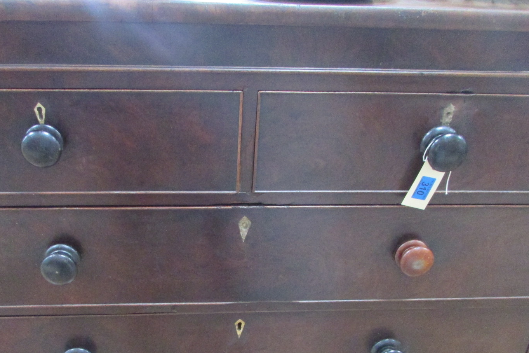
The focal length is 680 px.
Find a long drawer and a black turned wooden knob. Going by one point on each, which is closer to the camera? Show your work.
Long drawer: pixel (214, 256), depth ~ 91.1 cm
Black turned wooden knob: pixel (443, 148), depth ~ 80.7 cm
Compare the depths: 80.7 < 91.1
Answer: black turned wooden knob
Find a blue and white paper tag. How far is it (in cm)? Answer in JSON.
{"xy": [423, 187], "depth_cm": 86.7}
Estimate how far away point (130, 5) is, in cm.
75.0
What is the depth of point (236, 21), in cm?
76.2
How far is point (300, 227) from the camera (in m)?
0.894
